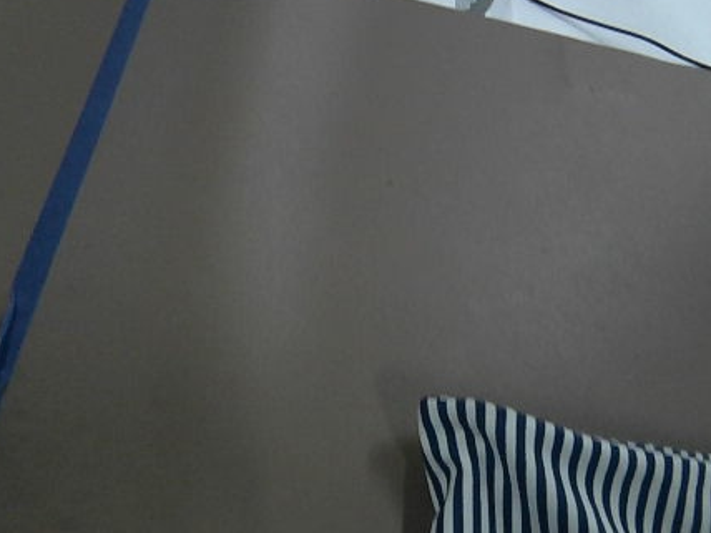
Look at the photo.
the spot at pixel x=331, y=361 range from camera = 28 centimetres
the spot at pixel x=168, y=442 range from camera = 25 centimetres
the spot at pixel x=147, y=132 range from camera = 31 centimetres
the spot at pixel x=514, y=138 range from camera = 35 centimetres
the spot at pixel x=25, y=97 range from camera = 31 centimetres
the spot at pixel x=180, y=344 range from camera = 27 centimetres
